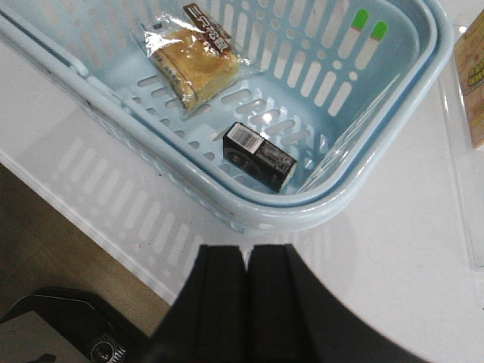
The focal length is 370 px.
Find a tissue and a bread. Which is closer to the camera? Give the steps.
Tissue: pixel (259, 156), depth: about 35.3 cm
Bread: pixel (195, 61), depth: about 39.9 cm
Comparison: 35.3 < 39.9
Closer to the camera: tissue
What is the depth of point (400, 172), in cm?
42.7
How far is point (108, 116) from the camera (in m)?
0.223
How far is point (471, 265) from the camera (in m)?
0.390
